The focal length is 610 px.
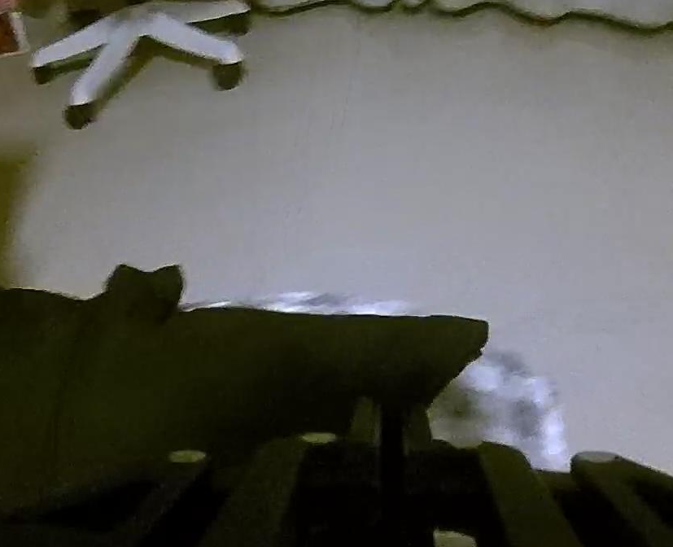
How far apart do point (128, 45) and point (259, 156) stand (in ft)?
1.561

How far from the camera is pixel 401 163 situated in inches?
40.10

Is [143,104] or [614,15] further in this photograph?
[614,15]

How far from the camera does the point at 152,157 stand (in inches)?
41.70

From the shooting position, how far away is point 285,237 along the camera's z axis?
0.893 meters

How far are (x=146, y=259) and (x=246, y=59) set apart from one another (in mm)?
665

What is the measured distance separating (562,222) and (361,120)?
0.437m

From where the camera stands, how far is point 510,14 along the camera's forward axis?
1.517 metres

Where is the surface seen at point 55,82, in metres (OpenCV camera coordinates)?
(-0.700, -0.462, 1.322)

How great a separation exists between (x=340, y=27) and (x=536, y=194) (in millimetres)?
785

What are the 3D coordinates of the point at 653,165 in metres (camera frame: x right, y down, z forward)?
(0.590, -0.202, 1.006)

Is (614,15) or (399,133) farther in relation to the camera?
(614,15)

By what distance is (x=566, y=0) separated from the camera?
141.5cm

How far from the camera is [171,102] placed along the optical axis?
3.941 ft

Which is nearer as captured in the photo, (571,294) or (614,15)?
(571,294)

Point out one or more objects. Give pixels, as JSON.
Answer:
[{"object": "dark garment", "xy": [79, 369]}]

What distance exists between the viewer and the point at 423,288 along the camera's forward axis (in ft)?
2.665

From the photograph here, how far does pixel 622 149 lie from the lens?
3.420 feet
